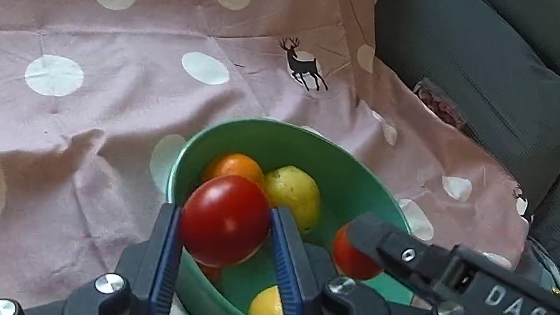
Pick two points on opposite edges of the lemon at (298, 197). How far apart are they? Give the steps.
Physical size ~ 5.8 cm
Edges: (273, 171), (318, 218)
Size in pixels = sqrt((318 - 273)**2 + (218 - 171)**2) = 65 px
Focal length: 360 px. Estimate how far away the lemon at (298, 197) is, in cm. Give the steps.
Depth = focal length * physical size / size in pixels = 360 * 5.8 / 65 = 32.1 cm
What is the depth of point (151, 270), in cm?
8.5
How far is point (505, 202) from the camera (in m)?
0.517
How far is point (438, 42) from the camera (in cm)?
66.5
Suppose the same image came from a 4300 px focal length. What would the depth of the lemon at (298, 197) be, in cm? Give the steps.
Depth = focal length * physical size / size in pixels = 4300 * 5.8 / 65 = 383.7 cm
